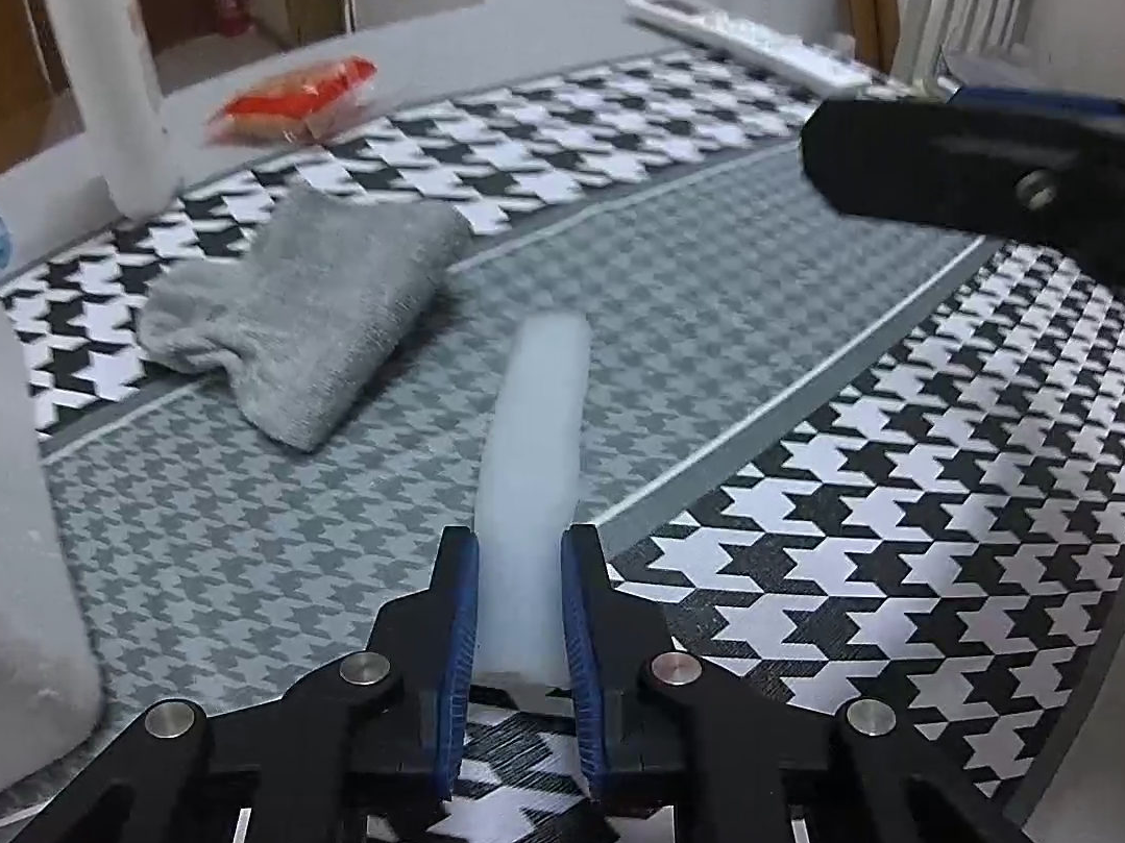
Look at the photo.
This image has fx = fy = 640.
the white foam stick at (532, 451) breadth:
2cm
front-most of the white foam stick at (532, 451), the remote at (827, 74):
the white foam stick
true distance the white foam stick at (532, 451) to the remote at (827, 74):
33cm
